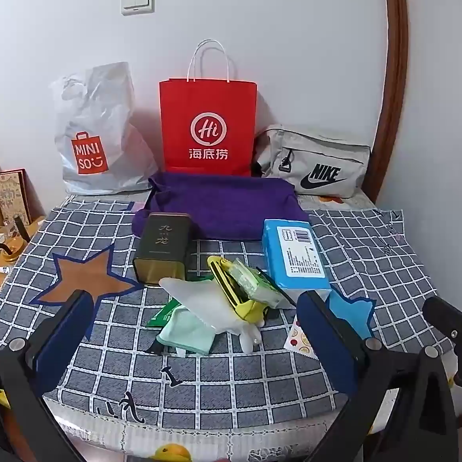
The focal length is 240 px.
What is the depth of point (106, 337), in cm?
30.0
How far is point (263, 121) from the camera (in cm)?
64.9
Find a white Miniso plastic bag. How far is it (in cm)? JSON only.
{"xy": [93, 134], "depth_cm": 47.3}
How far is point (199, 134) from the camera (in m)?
0.561
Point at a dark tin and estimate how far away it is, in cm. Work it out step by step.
Location: (164, 247)
Endpoints: (138, 245), (188, 252)
Size in pixels = √((188 - 138)² + (252 - 245)²) = 50 px
Physical size ≈ 8.0 cm
Distance = focal length · physical size / size in pixels = 240 · 8.0 / 50 = 38.4 cm
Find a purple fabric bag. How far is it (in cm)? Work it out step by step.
Location: (223, 201)
Endpoints: (144, 204), (303, 210)
Size in pixels = √((303 - 144)² + (210 - 204)²) = 159 px
Physical size ≈ 35.2 cm
Distance = focal length · physical size / size in pixels = 240 · 35.2 / 159 = 53.1 cm
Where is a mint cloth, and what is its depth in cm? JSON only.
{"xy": [188, 330], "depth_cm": 28.0}
